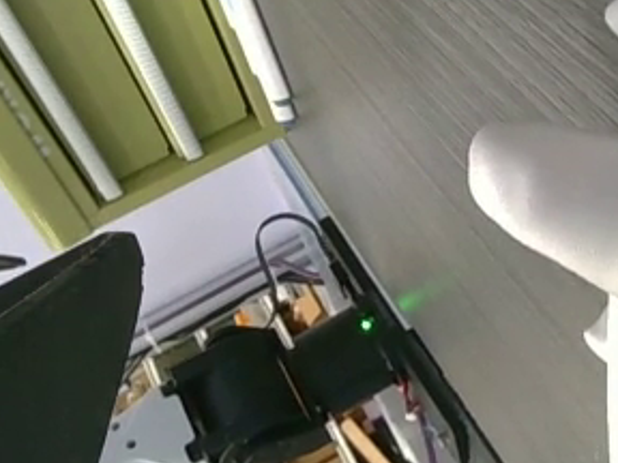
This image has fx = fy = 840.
Question: Estimate, in the real 3D scene, the distance from pixel <322, 461> to pixel <299, 363>. I need it in centimetres. Reply in plain English.
Answer: Close to 357.5 centimeters.

Question: Estimate, in the real 3D scene, the distance from pixel <256, 196> to pixel <101, 123>. I need it in centimetres. Reply in plain English.
Answer: Close to 35.8 centimeters.

Question: Estimate, in the real 3D scene, the distance from pixel <541, 309> to pixel <331, 348>. I need it in centimetres. Reply in plain English.
Answer: Close to 33.4 centimeters.

Question: distance camera pixel <299, 363>
I need it in centimetres. Reply in plain English.
Answer: I'd say 58.0 centimeters.

Question: Is it the case that pixel <322, 461> is closer to the camera than pixel <541, 309>? Return a boolean.
Answer: False

